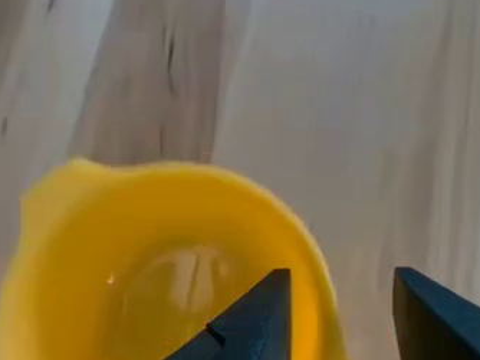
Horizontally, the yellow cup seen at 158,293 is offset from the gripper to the left.
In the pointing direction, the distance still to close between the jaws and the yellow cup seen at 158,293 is 1.8 centimetres.
